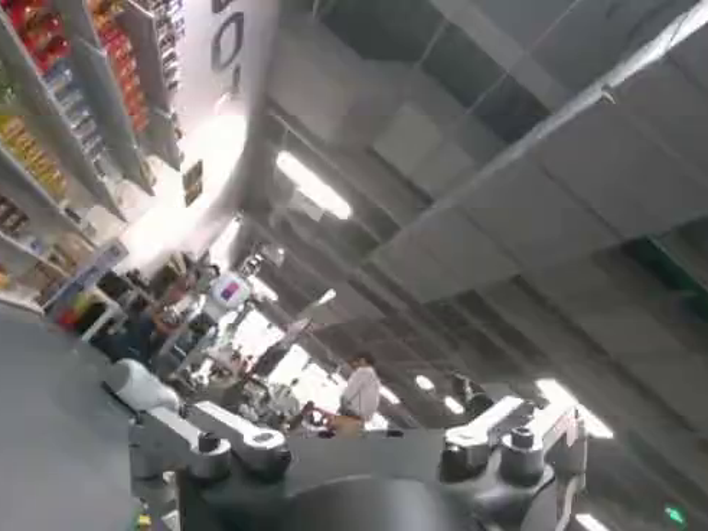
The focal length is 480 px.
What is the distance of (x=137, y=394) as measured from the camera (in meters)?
3.667

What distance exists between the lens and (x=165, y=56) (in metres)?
2.605

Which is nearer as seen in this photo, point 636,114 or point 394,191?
point 636,114

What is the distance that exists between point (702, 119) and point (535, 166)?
109.1 cm

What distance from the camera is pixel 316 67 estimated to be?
5087mm

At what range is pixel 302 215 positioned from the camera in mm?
8315

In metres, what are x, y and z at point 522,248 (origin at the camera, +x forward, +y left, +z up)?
(4.390, -1.517, 0.148)

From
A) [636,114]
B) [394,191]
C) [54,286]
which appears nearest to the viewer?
[636,114]

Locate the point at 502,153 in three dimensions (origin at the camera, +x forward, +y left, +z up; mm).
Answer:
(4222, -1282, 966)

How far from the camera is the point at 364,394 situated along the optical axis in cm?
581.8

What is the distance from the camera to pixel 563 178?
3397mm

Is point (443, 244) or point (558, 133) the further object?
point (443, 244)

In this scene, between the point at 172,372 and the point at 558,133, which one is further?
the point at 172,372

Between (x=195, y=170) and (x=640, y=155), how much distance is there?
4.433 metres

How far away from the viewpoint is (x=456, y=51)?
4.112 m

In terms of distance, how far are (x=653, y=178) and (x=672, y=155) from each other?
0.224 m

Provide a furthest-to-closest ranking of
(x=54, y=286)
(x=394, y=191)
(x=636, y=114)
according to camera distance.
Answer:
1. (x=394, y=191)
2. (x=54, y=286)
3. (x=636, y=114)

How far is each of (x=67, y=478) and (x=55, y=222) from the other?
2.368 m

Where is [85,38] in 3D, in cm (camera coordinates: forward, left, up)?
(203.6, 117.7, 99.5)

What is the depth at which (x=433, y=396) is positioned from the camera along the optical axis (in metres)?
9.121

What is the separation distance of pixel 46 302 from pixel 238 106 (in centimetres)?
284.9

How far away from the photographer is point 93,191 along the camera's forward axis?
3.545 m

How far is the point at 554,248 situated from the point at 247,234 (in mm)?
6194
